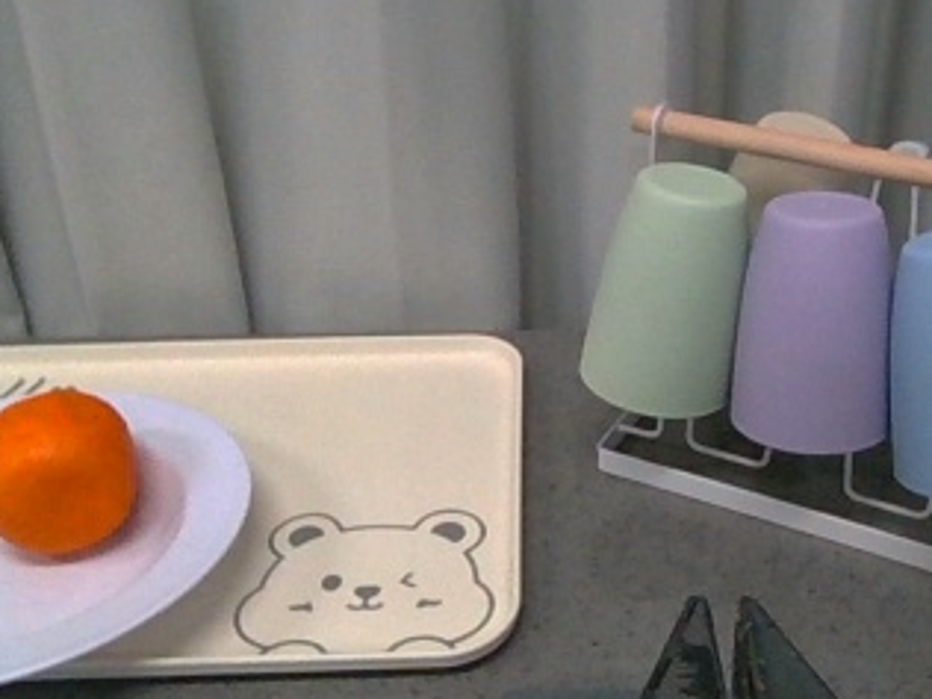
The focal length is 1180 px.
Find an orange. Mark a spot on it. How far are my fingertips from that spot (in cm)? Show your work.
Where the fingertips would meet: at (686, 626), depth ≈ 10.0 cm
Orange: at (51, 467), depth ≈ 52.7 cm
Ahead = object depth - fingertip depth = 52.7 - 10.0 = 42.7 cm
Right of the fingertips ≈ -25.3 cm
Down from the fingertips ≈ 2.5 cm
Total distance = sqrt(ahead^2 + right^2 + down^2) = sqrt(42.7^2 + (-25.3)^2 + 2.5^2) = 49.7 cm
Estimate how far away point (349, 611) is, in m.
0.535
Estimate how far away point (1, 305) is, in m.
0.753
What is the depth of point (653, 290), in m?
0.555
